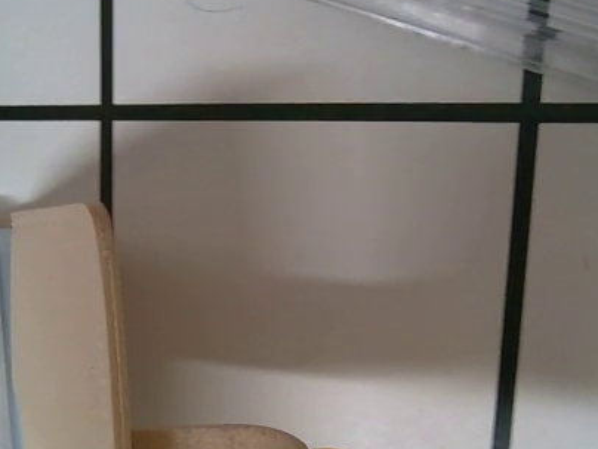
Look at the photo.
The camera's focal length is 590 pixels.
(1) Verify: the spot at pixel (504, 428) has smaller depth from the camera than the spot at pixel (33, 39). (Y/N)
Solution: Y.
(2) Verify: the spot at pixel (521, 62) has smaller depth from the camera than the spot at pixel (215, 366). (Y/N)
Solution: Y.
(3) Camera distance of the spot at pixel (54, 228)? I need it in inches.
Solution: Roughly 5.0 in.
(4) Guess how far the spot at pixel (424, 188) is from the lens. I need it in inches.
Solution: It's roughly 5.0 in from the lens.
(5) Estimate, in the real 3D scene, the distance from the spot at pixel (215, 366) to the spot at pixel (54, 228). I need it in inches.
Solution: Just about 2.0 in.
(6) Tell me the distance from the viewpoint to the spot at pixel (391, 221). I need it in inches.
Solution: The depth is 5.1 in.
